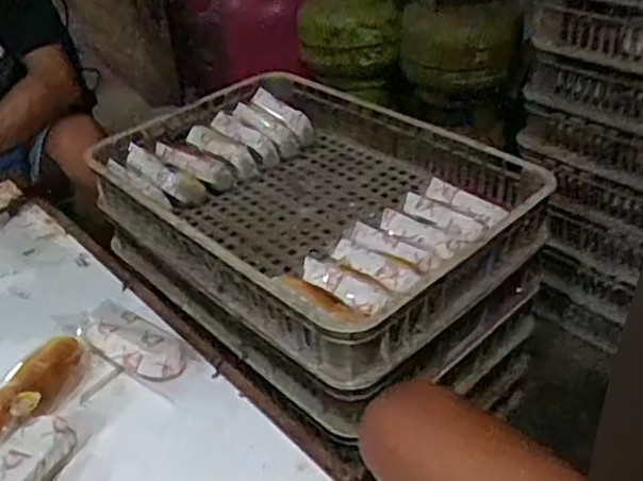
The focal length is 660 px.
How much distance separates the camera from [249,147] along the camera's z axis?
1.150 m

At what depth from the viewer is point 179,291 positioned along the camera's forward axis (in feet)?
3.460

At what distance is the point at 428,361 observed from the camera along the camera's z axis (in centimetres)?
82.5

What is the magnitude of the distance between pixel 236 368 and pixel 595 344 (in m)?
0.718

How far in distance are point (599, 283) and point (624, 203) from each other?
6.59 inches

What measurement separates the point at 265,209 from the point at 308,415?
14.42 inches

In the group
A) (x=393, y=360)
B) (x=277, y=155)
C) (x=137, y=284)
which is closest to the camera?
(x=393, y=360)

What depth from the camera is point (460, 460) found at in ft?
1.866

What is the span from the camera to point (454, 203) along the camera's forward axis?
90.1 cm

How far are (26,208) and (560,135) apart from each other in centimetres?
99.5

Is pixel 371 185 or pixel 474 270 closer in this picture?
pixel 474 270

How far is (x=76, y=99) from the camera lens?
4.213 feet

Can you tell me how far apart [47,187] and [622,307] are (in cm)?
115.7

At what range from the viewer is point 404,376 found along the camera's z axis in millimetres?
784

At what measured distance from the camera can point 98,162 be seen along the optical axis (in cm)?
103.3

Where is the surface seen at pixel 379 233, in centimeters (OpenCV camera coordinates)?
(7.6, -0.9, 85.7)

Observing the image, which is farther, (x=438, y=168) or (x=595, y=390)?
(x=595, y=390)

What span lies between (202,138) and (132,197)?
8.75 inches

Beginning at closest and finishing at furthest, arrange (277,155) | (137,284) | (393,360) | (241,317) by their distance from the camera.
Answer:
(393,360), (241,317), (137,284), (277,155)

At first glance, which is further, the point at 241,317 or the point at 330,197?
the point at 330,197

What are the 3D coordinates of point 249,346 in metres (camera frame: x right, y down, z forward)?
(-0.100, 0.147, 0.911)

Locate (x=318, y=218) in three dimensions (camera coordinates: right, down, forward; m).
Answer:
(-0.004, -0.035, 1.041)

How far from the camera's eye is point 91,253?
3.628 feet
